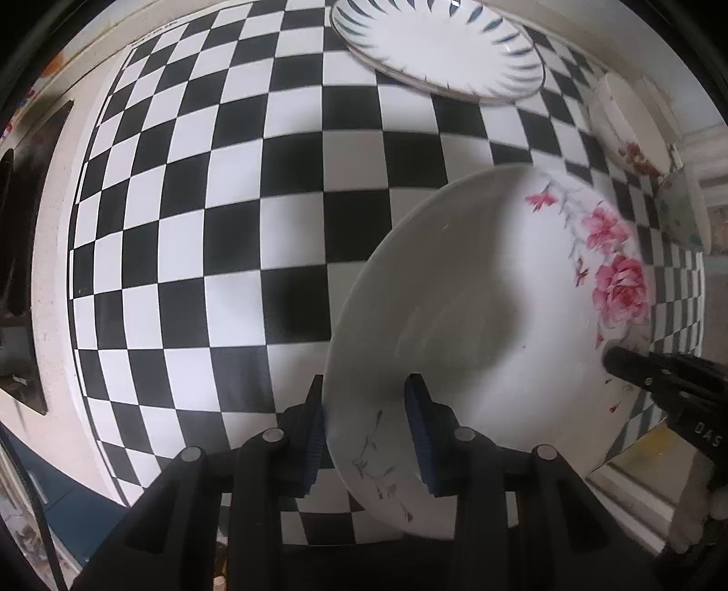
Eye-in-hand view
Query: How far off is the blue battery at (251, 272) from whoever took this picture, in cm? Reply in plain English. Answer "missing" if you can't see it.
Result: missing
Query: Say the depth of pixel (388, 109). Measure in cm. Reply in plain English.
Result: The depth of pixel (388, 109) is 18.6 cm.
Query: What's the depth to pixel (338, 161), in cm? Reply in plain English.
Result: The estimated depth of pixel (338, 161) from the camera is 18.5 cm.
